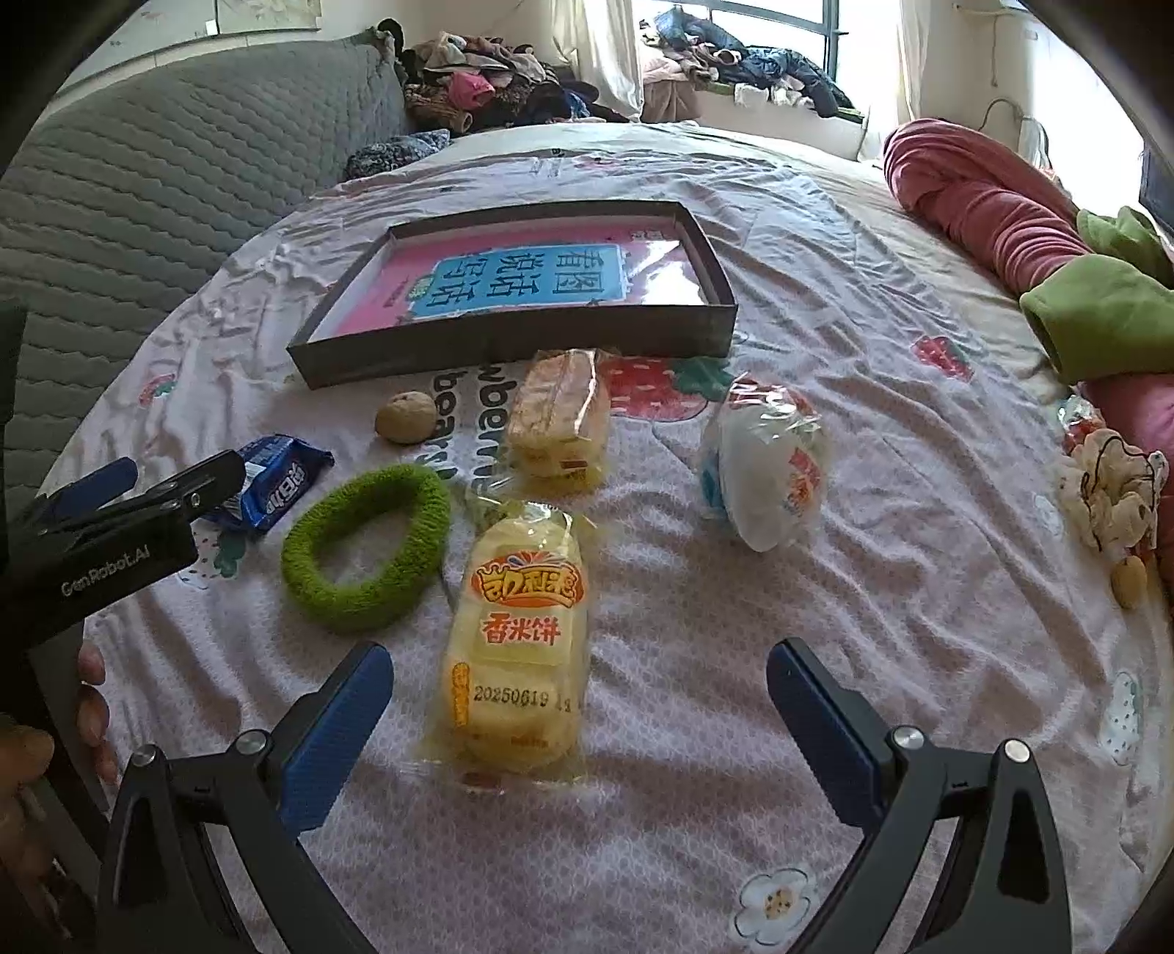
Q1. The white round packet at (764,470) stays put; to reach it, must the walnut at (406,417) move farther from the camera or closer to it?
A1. closer

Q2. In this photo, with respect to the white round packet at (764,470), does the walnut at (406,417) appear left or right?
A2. left

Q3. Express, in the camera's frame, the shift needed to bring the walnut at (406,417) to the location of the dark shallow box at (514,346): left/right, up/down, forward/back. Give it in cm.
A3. 5.1 right, 5.1 up, 3.8 forward

